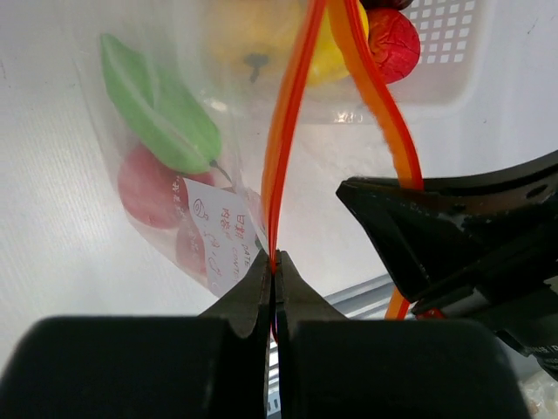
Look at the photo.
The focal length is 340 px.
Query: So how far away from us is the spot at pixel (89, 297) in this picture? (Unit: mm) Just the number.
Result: 343
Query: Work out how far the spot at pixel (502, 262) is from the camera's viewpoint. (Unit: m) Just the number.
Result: 0.139
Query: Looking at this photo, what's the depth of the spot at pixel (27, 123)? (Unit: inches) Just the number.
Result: 10.9
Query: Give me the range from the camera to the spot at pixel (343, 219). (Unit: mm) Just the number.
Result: 429
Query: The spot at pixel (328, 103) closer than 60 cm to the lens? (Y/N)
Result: Y.
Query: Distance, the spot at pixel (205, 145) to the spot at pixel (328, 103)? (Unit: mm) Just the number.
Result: 110
